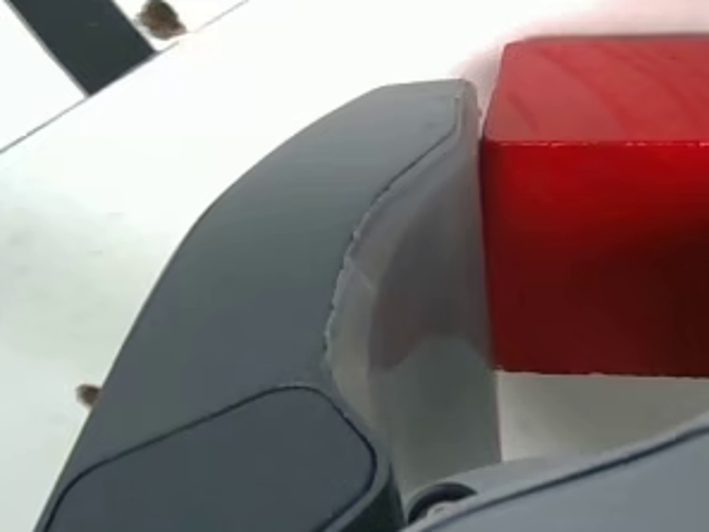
- Checking: how far is the red cube at (x=624, y=199) from my camera right now? (in centimetres)
- 11.6 cm
- Depth to the surface at (x=547, y=77), please. (in centimetres)
- 13.8 cm
- Depth of the surface at (x=99, y=232) minus depth of the surface at (x=571, y=297)? (in centimetres)
- 8.6 cm
- Which is farther away in this picture, the surface at (x=586, y=297) or the surface at (x=590, y=13)?
- the surface at (x=590, y=13)
